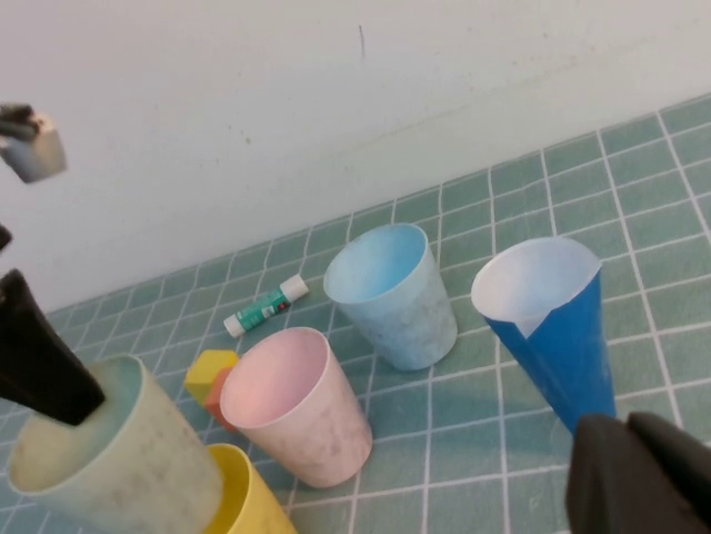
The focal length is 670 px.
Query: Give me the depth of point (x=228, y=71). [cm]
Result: 61.6cm, roughly.
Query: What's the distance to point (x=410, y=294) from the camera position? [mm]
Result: I'd estimate 440mm.
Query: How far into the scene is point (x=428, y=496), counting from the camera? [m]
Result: 0.412m, roughly.
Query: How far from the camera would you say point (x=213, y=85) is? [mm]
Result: It's about 627mm away.
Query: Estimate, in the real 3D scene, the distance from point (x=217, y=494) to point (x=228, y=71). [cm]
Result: Around 40.3cm, point to point.
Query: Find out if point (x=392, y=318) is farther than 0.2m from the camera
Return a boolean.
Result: true
